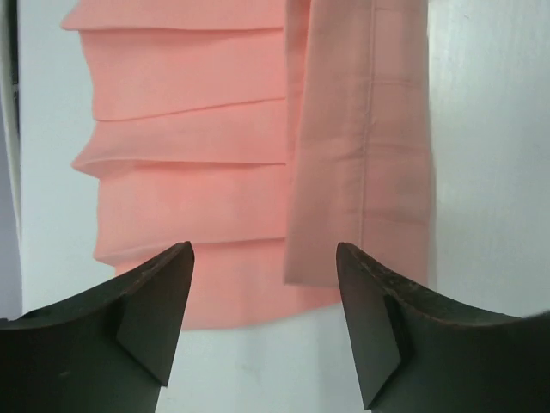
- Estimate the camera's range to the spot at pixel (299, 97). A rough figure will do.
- ~0.23m.
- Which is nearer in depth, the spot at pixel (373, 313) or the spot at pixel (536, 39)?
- The spot at pixel (373, 313).
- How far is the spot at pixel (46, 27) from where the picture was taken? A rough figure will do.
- ~0.39m.
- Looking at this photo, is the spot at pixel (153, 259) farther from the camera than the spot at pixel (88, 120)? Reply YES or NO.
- NO.
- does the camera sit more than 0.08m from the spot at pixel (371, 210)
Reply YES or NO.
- YES.
